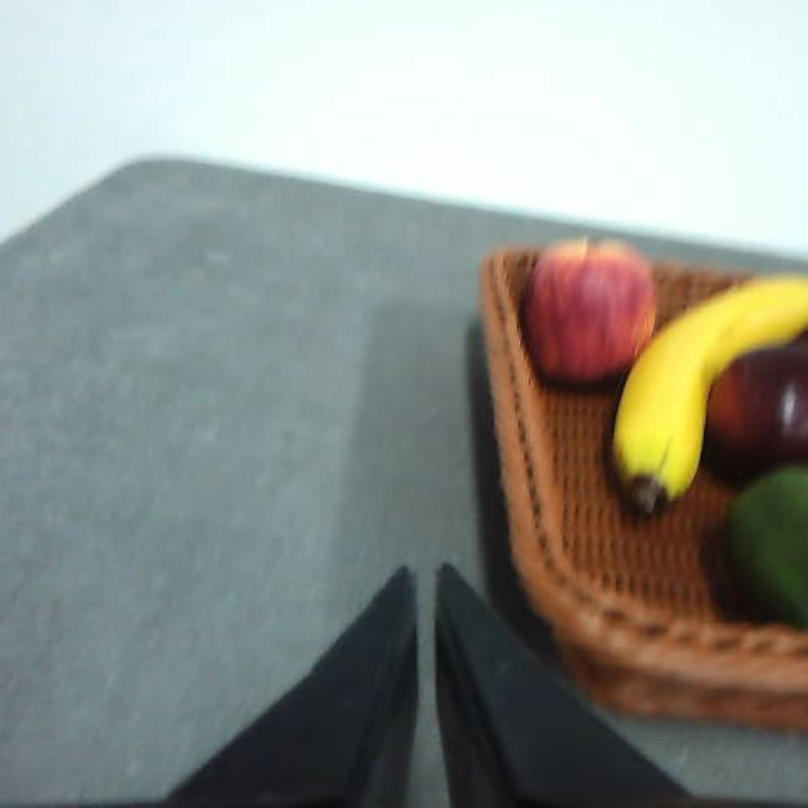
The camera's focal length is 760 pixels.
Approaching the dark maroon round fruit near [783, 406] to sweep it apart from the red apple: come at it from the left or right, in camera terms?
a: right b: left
b
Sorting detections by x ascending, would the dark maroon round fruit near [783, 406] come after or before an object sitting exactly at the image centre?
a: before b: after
b
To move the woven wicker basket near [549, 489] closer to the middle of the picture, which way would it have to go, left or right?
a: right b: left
b
